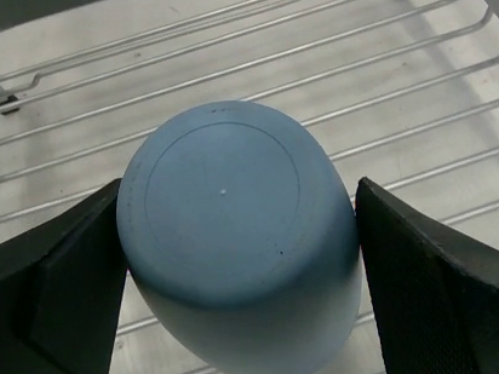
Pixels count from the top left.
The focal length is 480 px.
Query: Of the two, the steel-lined cup and the rack, which one is farther back?
Result: The rack.
Query: Kindly provide the distance between the rack at pixel <294, 46> and the steel-lined cup at pixel <235, 219>.
Result: Around 0.235m.
Query: Give your best guess for how wide the steel-lined cup is.
Result: Around 0.053m.
